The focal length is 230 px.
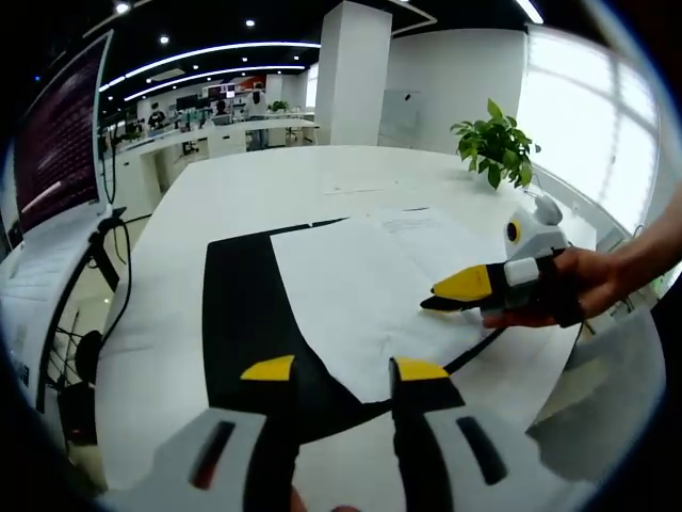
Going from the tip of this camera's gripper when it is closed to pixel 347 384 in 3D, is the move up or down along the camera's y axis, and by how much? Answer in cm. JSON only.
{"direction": "down", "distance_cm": 5.9}

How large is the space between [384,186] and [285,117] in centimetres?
478.0

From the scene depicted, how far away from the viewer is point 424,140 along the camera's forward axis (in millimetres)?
2720

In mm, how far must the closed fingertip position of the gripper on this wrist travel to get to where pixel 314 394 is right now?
93

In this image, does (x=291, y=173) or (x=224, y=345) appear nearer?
(x=224, y=345)

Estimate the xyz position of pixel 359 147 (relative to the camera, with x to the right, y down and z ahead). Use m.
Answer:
(0.082, -0.554, 1.055)

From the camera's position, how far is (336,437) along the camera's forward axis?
143 mm

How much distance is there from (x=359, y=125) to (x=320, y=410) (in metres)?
3.149

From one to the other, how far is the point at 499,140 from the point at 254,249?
946 mm

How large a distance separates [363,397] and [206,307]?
207mm

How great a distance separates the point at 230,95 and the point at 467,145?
4.928m

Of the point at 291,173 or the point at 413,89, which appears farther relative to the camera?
the point at 413,89

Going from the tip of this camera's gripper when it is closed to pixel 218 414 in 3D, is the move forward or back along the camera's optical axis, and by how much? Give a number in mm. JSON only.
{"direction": "back", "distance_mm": 60}

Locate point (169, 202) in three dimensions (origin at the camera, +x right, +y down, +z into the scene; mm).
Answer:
(-474, -147, 466)

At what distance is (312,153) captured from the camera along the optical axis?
87.2cm

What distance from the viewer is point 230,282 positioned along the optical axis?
0.273 meters

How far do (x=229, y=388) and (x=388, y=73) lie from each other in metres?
4.130

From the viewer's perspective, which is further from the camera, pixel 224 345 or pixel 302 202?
pixel 302 202

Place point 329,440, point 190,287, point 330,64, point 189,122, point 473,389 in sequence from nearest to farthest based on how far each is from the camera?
point 329,440 < point 473,389 < point 190,287 < point 330,64 < point 189,122

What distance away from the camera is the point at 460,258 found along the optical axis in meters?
0.341

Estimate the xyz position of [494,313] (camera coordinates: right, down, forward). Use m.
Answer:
(0.156, 0.059, 0.188)

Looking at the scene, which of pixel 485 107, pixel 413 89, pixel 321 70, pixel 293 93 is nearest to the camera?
pixel 485 107

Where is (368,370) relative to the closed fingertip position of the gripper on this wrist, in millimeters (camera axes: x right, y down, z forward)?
(20, 50, 78)

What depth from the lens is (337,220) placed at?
0.419m

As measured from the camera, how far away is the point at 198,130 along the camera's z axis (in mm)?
2076

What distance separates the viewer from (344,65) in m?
1.991

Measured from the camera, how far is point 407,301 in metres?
0.264
